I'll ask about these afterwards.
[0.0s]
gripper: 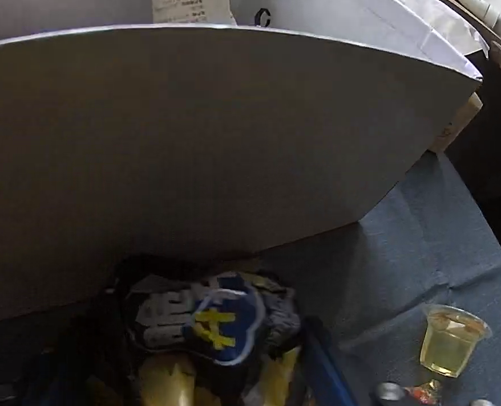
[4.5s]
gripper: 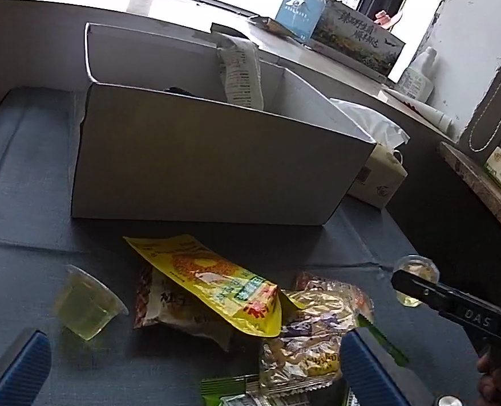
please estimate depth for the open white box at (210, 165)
Roughly 288 mm from the viewpoint.
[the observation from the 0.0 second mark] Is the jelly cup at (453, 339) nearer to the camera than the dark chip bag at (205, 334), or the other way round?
The dark chip bag is in front.
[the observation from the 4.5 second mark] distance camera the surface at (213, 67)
Somewhere near 435 mm.
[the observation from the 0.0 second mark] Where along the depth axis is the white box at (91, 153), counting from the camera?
70 mm, roughly.
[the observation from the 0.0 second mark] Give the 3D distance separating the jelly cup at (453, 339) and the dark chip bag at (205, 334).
Around 154 mm, point to point.
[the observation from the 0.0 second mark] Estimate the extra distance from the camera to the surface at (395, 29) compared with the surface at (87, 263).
The surface at (395, 29) is 56 mm farther back.
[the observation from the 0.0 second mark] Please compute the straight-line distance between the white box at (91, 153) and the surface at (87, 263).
It comes to 53 mm.
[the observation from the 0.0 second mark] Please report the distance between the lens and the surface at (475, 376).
Estimated at 180 mm.
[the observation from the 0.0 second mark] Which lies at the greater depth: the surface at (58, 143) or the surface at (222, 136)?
The surface at (222, 136).
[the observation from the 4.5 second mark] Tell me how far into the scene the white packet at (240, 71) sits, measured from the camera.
400 mm or so.
